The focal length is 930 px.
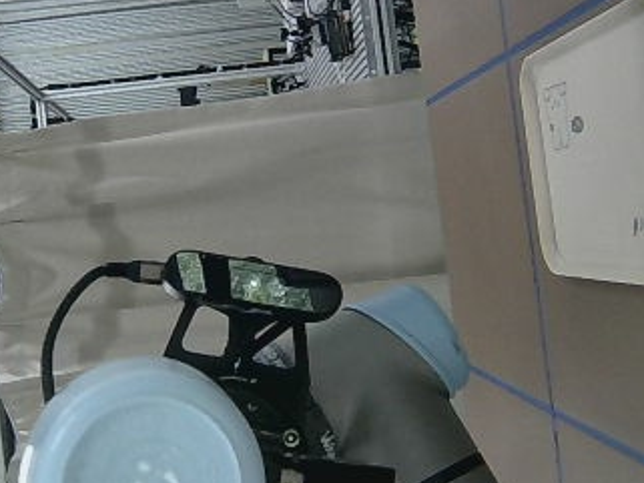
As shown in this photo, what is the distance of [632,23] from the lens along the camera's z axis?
0.738 meters

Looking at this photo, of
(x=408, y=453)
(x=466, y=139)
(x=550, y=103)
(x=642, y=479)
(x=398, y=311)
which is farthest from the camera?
(x=466, y=139)

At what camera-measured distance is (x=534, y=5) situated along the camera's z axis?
945 mm

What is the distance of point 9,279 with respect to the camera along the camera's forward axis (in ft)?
6.435

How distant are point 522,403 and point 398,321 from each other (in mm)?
653

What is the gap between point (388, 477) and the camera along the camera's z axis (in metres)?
0.418

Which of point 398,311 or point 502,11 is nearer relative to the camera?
point 398,311

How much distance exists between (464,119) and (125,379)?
95.6cm

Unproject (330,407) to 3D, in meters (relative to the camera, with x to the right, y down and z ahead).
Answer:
(0.004, 0.093, 0.523)

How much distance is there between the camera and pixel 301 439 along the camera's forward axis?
1.441 ft

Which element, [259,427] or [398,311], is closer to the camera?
[259,427]

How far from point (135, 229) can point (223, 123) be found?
0.300 m

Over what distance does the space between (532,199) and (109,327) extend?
120.8cm

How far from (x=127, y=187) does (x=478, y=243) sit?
966mm

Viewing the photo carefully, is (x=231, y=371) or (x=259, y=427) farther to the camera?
(x=231, y=371)

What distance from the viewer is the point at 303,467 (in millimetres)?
400

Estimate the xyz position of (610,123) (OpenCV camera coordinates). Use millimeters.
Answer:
(244, -101, 806)

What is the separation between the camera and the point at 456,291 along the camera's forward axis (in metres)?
1.403

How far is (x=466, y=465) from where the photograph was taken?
516 millimetres

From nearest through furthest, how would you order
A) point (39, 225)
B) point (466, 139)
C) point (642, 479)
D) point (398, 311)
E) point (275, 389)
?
point (275, 389) < point (398, 311) < point (642, 479) < point (466, 139) < point (39, 225)

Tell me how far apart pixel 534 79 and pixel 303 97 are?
3.564 feet

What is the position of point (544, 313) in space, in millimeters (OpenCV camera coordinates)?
(242, 78, 1040)

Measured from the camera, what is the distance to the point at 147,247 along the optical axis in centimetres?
199.3
